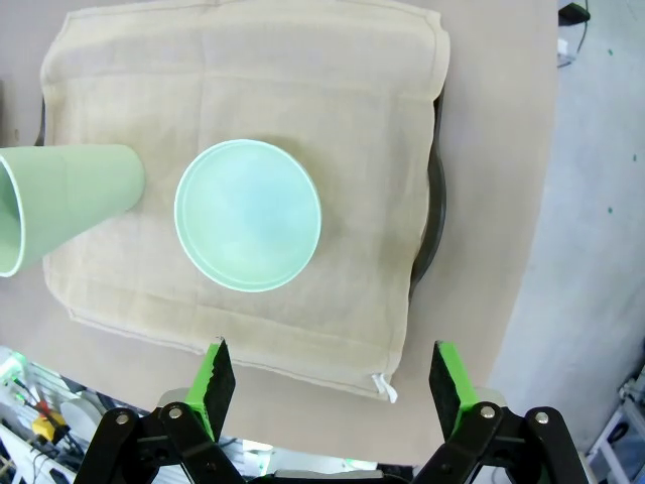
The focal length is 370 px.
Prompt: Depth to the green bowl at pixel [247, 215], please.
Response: 29.4 cm.

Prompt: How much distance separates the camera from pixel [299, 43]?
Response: 25.5 cm.

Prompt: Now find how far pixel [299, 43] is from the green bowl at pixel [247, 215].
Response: 14.5 cm.

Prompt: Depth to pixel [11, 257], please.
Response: 19.4 cm.

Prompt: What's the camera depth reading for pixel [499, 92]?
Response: 26.0 cm.

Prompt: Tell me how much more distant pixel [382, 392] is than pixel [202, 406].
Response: 24.2 cm.

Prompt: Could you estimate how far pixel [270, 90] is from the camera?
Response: 27.8 cm.

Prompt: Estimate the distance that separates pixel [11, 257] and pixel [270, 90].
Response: 24.1 cm.

